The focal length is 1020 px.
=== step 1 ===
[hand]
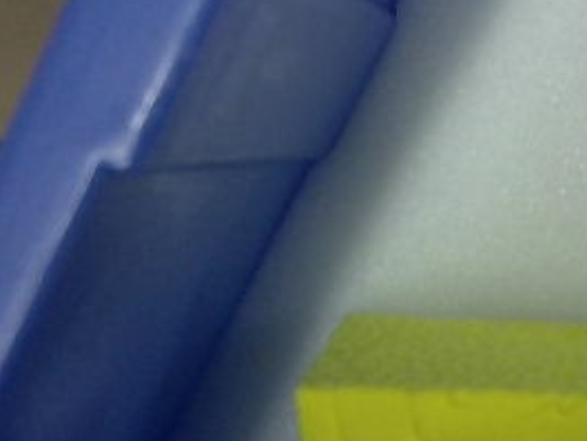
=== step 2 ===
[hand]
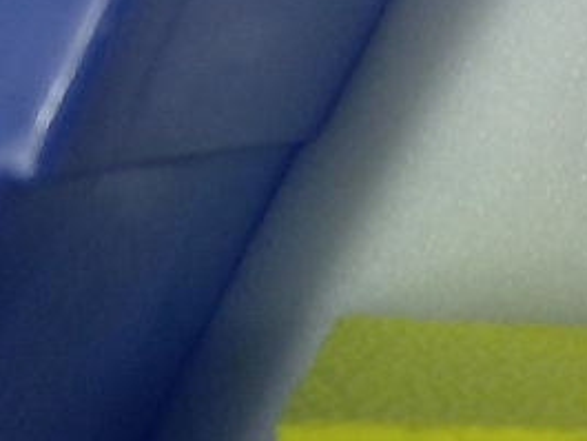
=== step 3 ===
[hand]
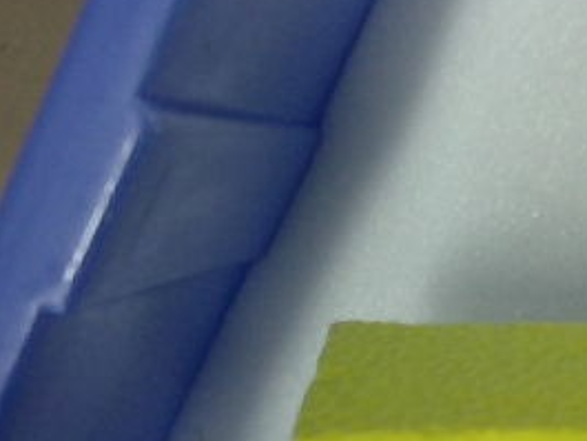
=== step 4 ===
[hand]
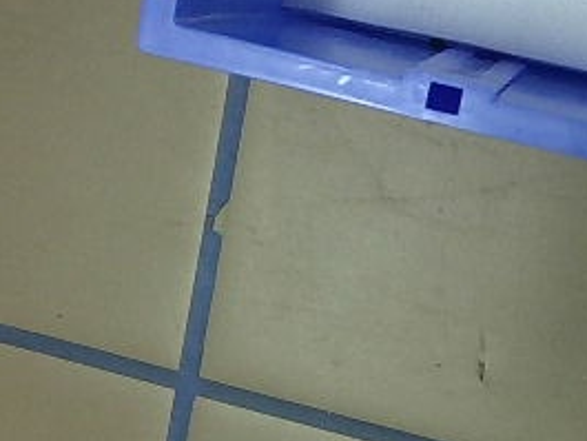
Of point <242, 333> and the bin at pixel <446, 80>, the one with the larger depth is point <242, 333>.
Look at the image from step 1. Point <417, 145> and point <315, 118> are 33 mm apart.
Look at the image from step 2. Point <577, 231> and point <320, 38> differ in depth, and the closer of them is point <320, 38>.
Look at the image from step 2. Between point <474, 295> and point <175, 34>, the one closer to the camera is point <175, 34>.
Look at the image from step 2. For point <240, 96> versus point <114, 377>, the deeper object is point <114, 377>.
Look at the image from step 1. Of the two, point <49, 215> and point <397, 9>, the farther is point <397, 9>.
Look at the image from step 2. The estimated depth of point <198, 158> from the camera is 133 mm.
